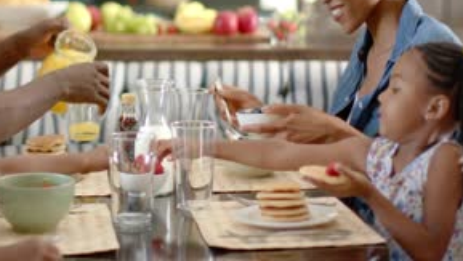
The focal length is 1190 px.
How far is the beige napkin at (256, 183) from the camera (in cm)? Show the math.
Endpoints: (212, 186), (316, 187)
True size ≈ 21.3 cm
Size in pixels = √((316 - 212)² + (187 - 186)²) = 104 px
Distance from the camera = focal length × true size / size in pixels = 1190 × 21.3 / 104 = 243.7 cm
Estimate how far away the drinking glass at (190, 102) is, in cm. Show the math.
Endpoints: (174, 103), (210, 103)
True size ≈ 7.6 cm
Size in pixels = 210 - 174 = 36 px
Distance from the camera = focal length × true size / size in pixels = 1190 × 7.6 / 36 = 251.2 cm
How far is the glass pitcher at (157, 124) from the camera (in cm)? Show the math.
Endpoints: (154, 79), (160, 195)
True size ≈ 23.4 cm
Size in pixels = √((160 - 154)² + (195 - 79)²) = 116 px
Distance from the camera = focal length × true size / size in pixels = 1190 × 23.4 / 116 = 240.1 cm
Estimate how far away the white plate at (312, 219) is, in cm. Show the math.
Endpoints: (232, 217), (337, 215)
True size ≈ 17.8 cm
Size in pixels = √((337 - 232)² + (217 - 215)²) = 105 px
Distance from the camera = focal length × true size / size in pixels = 1190 × 17.8 / 105 = 201.7 cm
